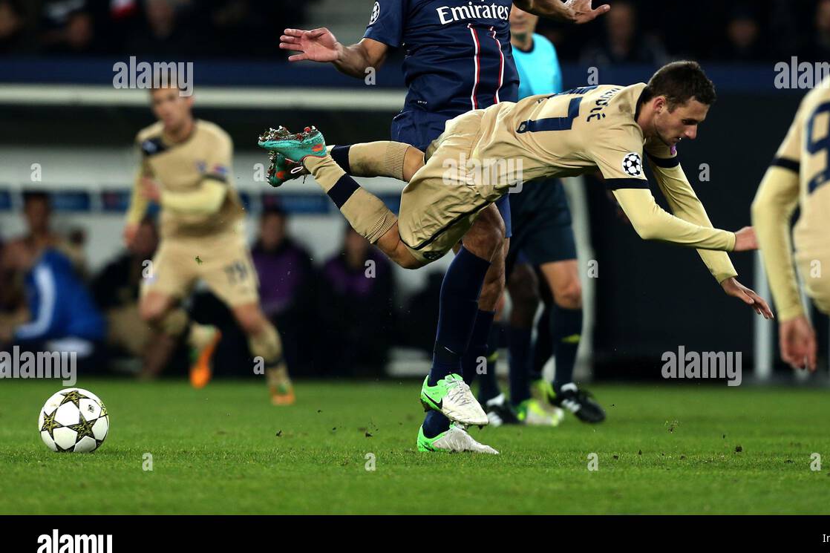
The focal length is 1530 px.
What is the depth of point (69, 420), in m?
7.031
